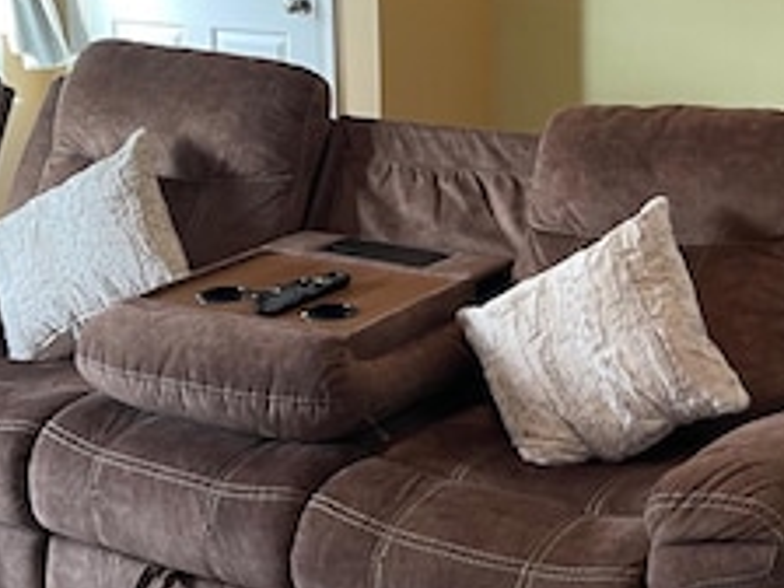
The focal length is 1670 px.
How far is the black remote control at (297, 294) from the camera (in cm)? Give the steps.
Edge pixels: (254, 309), (351, 277)
Actual span parallel to the image plane ~ 18.1 cm
Span in the image = sqrt((351 - 254)**2 + (309 - 277)**2) = 102 px
Depth = focal length * actual span / span in the image = 1670 * 18.1 / 102 = 296.3 cm
